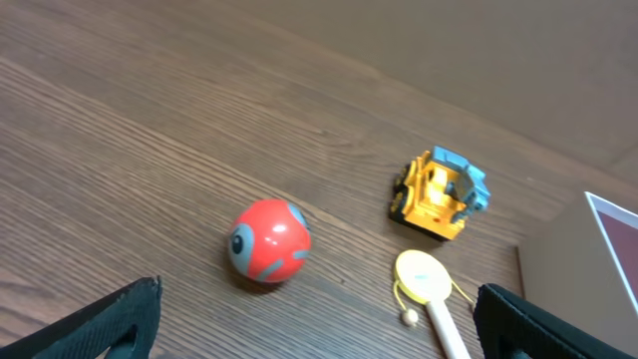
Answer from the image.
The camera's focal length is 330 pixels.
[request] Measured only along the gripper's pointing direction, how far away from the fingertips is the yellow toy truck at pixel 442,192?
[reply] 18.6 cm along the approach axis.
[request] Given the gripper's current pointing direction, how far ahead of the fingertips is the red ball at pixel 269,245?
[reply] 9.8 cm in the pointing direction.
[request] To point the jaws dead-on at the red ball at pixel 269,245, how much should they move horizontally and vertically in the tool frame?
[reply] The in-plane displacement from the gripper axis to the red ball at pixel 269,245 amounts to 3.3 cm left and 5.8 cm down.
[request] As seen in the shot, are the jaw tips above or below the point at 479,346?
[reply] In the shot, the jaw tips are above the point at 479,346.
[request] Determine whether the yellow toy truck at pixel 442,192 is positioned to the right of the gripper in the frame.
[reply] yes
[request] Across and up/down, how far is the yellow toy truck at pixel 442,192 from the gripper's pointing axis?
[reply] The gripper should go 10.9 cm right and 6.7 cm down.
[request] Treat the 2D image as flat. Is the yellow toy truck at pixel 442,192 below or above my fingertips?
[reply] In the 2D image, the yellow toy truck at pixel 442,192 is above the fingertips.
